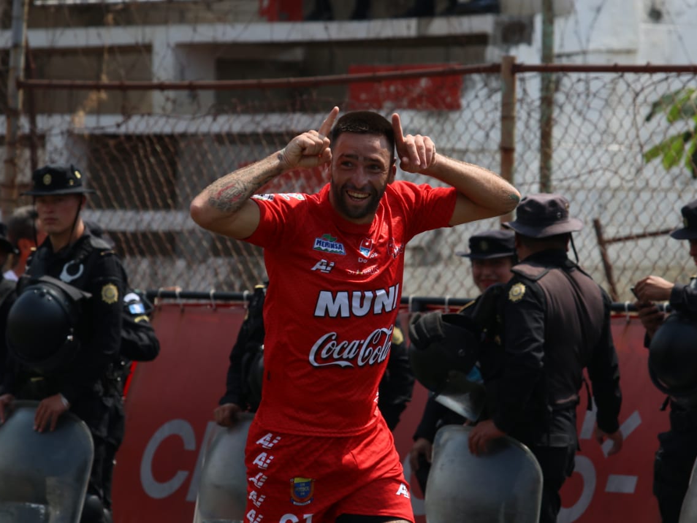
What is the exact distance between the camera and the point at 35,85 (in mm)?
15549

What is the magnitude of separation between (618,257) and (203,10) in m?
12.1

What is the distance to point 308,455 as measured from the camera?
7696mm

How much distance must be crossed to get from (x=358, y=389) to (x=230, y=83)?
259 inches

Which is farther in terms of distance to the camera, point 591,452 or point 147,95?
point 147,95

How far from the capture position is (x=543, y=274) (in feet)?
32.4

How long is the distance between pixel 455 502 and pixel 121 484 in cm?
415

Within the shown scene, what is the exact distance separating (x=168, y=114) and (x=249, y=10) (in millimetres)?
12577

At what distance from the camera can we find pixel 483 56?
992 inches

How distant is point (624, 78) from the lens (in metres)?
12.1

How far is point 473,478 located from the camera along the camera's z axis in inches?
382

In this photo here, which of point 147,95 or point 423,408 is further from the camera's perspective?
point 147,95

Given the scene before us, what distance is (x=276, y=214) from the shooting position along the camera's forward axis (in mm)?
7614

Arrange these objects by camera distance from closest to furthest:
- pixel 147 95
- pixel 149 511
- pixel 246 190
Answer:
1. pixel 246 190
2. pixel 149 511
3. pixel 147 95

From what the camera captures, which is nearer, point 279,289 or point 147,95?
point 279,289

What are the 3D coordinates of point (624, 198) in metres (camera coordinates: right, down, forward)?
(1.86, -0.42, 14.64)

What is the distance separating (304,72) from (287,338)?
21.4 m

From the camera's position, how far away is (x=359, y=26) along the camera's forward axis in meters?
26.1

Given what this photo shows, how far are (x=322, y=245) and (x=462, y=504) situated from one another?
92.6 inches

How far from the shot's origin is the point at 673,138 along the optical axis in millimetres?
13413

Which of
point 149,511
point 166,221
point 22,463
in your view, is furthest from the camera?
point 166,221

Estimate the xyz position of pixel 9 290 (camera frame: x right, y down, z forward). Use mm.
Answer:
(-1998, 170, 12876)

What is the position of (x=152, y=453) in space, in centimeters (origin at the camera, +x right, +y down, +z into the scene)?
(-120, 118, 1338)
